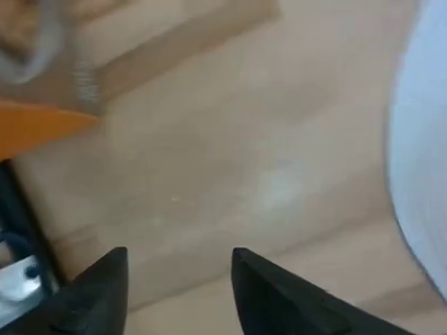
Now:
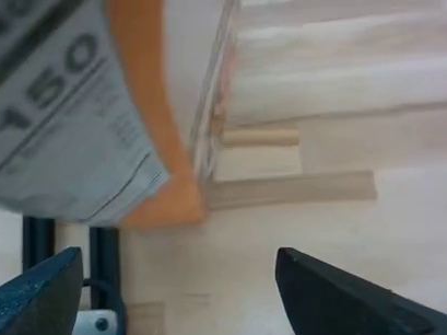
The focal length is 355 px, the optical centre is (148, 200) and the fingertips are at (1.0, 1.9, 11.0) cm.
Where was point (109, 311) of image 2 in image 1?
[31, 257]
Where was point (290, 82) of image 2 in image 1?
out of view
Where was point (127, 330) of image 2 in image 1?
[65, 263]
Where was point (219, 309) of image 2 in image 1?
[148, 210]
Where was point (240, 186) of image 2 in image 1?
[127, 60]
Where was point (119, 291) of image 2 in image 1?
[40, 232]
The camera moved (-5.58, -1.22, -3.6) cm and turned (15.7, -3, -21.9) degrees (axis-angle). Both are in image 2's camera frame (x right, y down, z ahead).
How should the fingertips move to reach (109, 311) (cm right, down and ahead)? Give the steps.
Same point in image 1: (31, 257)
Lens distortion: small
Corrected for the turn = (31, 257) rotated by (-15.7, 3, 21.9) degrees = (12, 311)
Disparity in x = 12 − 109 = -97 px
Pixels from centre = 12 − 148 = -136 px
Depth = (focal length × move right − pixels from centre × move ahead) ÷ disparity = (355 × (-5.58) − (-136) × (-3.6)) ÷ (-97) = (-1980.9 − 489.6) ÷ (-97) = -2470.5 ÷ (-97) = 25.5 cm
Right of the camera = (x − centre x) × depth ÷ focal length = (109 − 148) × 25.5 ÷ 355 = -2.8 cm
Down from the camera = (y − centre y) × depth ÷ focal length = (311 − 200) × 25.5 ÷ 355 = 8.0 cm
From the fingertips = (right, down, depth) − fingertips = (-2.8, 8.0, 25.5) − (1.0, 1.9, 11.0) = (-3.8, 6.1, 14.5) cm
Between the fingers? no
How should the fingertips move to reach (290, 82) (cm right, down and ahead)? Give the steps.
Same point in image 1: out of view, so can't triangulate
Depth ≈ 29.6 cm
Right of the camera = (x − centre x) × depth ÷ focal length = (290 − 148) × 29.6 ÷ 355 = 11.8 cm
Down from the camera = (y − centre y) × depth ÷ focal length = (82 − 200) × 29.6 ÷ 355 = -9.8 cm
From the fingertips = (right, down, depth) − fingertips = (11.8, -9.8, 29.6) − (1.0, 1.9, 11.0) = (10.8, -11.7, 18.6) cm
Between the fingers? no
